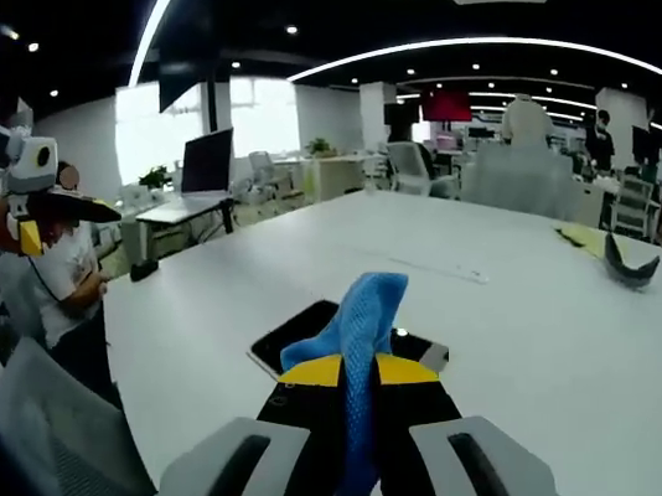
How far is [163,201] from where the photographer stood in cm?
181.9

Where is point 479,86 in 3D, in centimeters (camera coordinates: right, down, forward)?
(363.1, -403.7, 483.0)

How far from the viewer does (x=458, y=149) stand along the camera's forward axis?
262.2 cm

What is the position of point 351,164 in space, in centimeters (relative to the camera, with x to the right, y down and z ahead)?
(32.5, -135.9, 410.1)

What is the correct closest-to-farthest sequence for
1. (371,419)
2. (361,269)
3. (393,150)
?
(371,419), (361,269), (393,150)

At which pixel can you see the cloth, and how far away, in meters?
(358, 332), 0.113 meters

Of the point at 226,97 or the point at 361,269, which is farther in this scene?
the point at 226,97

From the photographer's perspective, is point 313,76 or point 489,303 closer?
point 489,303

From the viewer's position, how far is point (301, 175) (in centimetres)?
443.7

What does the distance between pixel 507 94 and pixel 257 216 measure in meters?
6.418

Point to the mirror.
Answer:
[306, 336]

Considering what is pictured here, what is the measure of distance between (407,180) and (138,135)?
13.882 feet

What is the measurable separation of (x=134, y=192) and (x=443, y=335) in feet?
9.011

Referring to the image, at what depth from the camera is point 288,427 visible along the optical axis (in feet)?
0.189

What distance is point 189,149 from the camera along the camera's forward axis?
0.940 m

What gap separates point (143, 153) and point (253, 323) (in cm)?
454.8

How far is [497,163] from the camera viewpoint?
892 mm

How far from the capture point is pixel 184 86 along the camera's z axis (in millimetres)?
685

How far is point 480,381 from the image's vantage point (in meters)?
0.244
